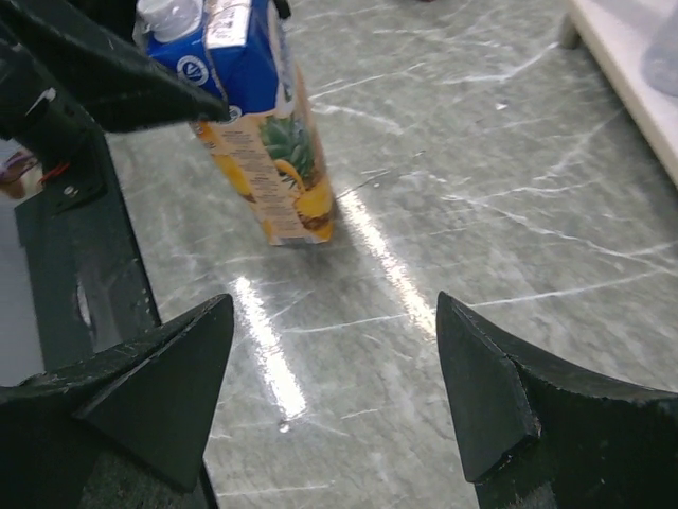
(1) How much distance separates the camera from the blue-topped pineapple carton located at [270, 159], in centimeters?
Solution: Close to 28.9 cm.
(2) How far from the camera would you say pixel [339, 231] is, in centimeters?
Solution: It's 41.6 cm away.
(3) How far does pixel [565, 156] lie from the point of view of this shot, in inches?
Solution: Roughly 15.9 in from the viewpoint.
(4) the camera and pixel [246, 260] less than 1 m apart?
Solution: Yes.
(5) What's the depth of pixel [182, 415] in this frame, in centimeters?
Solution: 10.4 cm.
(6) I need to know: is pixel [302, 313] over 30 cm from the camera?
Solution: Yes.
